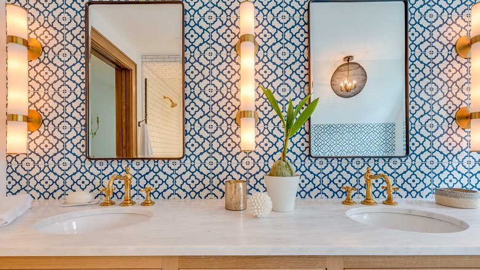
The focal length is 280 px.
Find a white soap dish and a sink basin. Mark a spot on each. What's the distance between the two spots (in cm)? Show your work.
White soap dish: at (76, 204), depth ≈ 106.5 cm
Sink basin: at (407, 220), depth ≈ 101.4 cm
Gap across the image ≈ 121.2 cm
Depth gap = 106.5 - 101.4 = 5.1 cm
Total distance = sqrt(gap across the image^2 + depth gap^2) = sqrt(121.2^2 + 5.1^2) = 121.3 cm
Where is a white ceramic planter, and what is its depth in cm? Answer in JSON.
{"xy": [282, 192], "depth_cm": 97.8}
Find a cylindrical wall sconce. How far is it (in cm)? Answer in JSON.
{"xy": [20, 80], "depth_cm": 110.2}
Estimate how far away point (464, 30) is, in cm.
117.7
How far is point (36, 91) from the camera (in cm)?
117.2
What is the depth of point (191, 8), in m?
1.193
